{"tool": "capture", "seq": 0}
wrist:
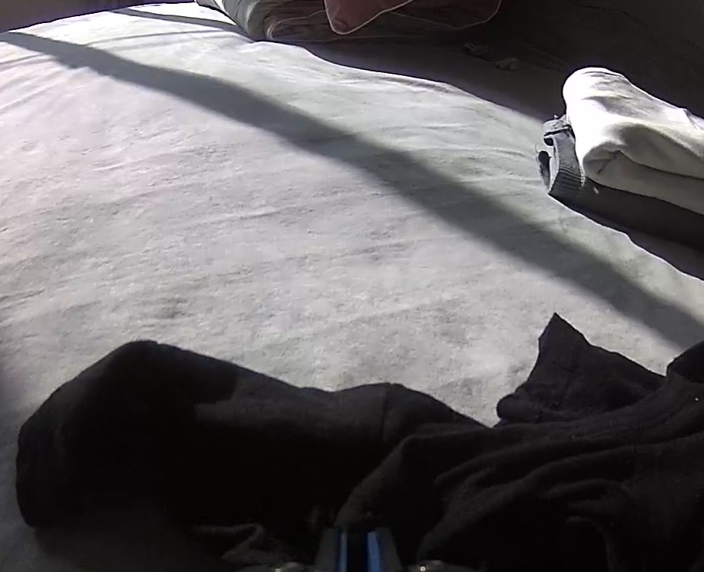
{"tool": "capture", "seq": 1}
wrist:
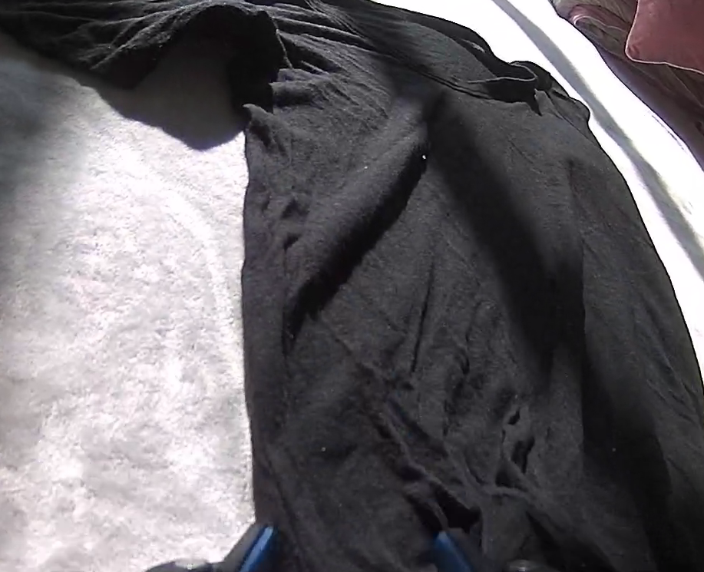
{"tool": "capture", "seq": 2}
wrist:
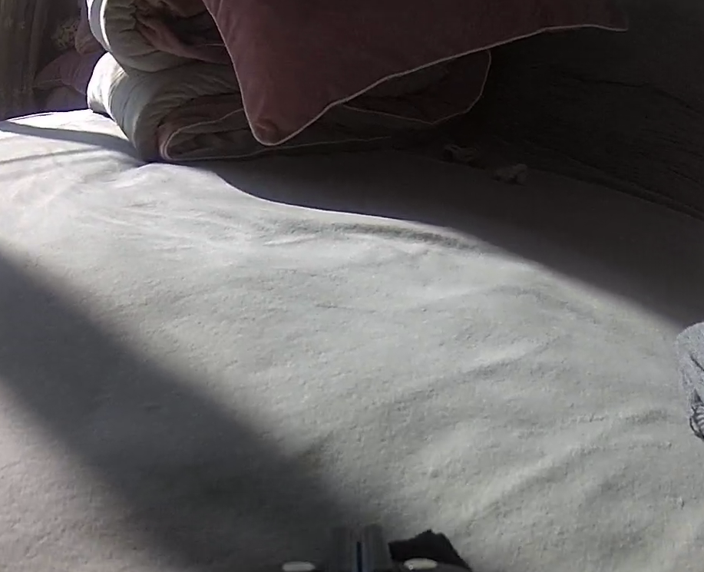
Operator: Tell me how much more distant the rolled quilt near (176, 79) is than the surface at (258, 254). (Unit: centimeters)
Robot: 26.5
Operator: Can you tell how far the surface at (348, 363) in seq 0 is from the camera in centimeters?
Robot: 24.4
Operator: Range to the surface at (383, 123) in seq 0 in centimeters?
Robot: 57.2
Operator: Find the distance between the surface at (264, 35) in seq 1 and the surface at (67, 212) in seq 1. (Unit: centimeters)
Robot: 14.9
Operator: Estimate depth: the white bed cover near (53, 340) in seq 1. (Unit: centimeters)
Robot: 15.1
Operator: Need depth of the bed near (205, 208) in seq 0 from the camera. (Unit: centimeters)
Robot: 37.3
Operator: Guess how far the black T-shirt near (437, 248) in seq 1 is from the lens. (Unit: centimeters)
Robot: 25.9
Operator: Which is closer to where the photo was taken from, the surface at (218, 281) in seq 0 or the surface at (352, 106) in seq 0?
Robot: surface at (218, 281) in seq 0
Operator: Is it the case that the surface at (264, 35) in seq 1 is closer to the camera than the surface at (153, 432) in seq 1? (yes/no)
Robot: No
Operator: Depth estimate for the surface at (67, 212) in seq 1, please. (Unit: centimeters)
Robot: 18.1
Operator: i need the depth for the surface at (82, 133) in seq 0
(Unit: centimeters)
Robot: 53.0
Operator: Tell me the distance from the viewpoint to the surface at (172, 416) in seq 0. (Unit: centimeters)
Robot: 17.0
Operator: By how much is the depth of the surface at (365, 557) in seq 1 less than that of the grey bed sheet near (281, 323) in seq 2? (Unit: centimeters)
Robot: 11.3
